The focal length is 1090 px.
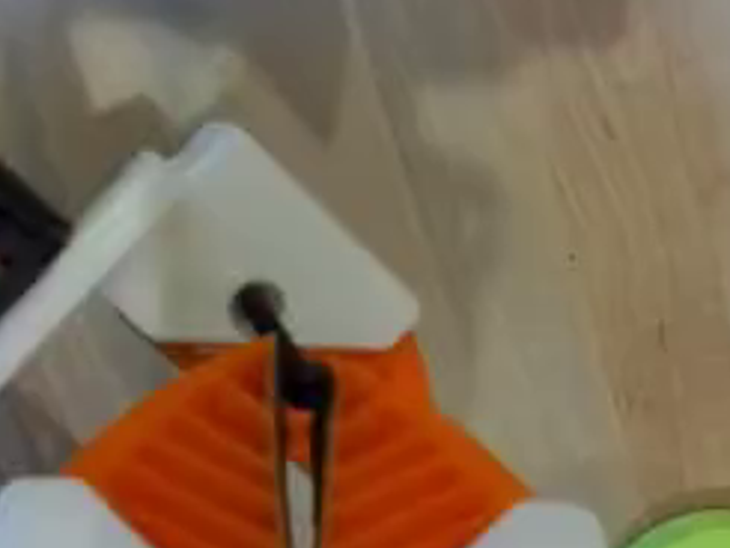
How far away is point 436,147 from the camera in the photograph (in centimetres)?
36.5

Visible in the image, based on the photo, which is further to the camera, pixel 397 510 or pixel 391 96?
pixel 391 96

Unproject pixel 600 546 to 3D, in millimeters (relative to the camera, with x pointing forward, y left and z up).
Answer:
(154, -33, -38)

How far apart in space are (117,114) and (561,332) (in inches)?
6.64

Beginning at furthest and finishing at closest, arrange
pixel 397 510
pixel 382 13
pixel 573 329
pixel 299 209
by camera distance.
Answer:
pixel 573 329 > pixel 382 13 > pixel 299 209 > pixel 397 510

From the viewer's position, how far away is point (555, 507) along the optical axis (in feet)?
0.53

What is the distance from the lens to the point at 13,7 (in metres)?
0.34

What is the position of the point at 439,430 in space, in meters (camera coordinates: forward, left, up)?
(0.175, -0.012, -0.025)

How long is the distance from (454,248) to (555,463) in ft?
0.29

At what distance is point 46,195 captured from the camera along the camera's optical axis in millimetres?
357

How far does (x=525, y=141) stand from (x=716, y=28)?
0.227 ft

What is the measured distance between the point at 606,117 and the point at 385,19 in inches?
3.13

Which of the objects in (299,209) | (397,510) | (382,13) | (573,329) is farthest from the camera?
(573,329)

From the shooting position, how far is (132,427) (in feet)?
0.55

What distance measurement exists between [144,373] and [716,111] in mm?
211

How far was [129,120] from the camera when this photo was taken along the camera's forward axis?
35.4 cm

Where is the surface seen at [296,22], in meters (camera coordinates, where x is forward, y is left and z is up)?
(0.351, 0.022, 0.080)

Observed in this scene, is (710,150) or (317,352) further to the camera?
(710,150)

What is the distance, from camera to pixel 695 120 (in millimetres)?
371

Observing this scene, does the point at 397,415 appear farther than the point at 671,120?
No

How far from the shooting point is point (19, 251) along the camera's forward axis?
0.568 feet

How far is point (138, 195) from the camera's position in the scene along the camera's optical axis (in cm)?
17.7

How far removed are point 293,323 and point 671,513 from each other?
25.4 cm
